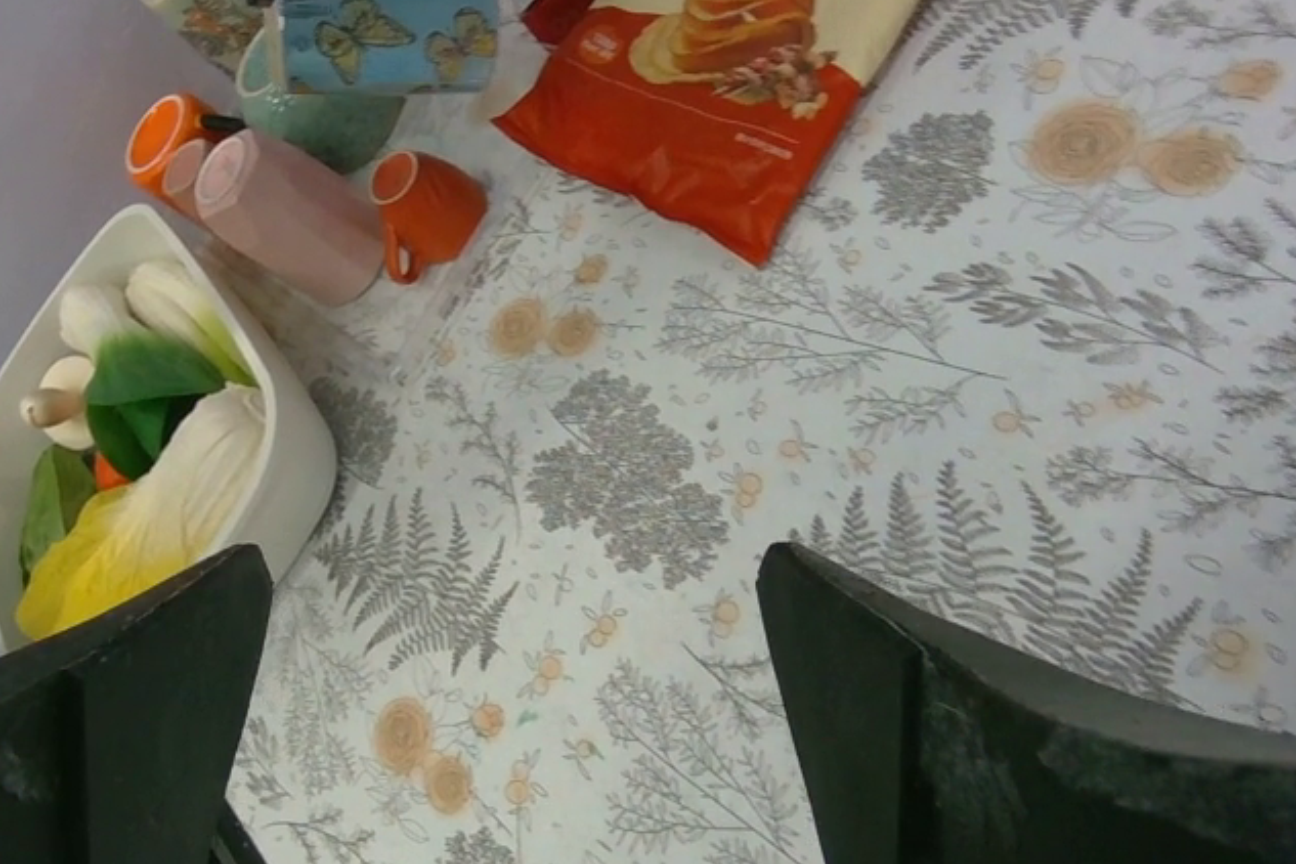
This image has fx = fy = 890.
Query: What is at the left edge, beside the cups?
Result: A white bin of vegetables
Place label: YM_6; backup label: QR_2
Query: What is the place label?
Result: The place label is YM_6.
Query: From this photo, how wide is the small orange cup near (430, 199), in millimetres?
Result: 68
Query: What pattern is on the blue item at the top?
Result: It has yellowish butterflies on it.
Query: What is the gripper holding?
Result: The gripper isn't holding anything; its jaws are open and empty.
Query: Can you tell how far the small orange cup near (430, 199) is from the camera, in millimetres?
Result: 540
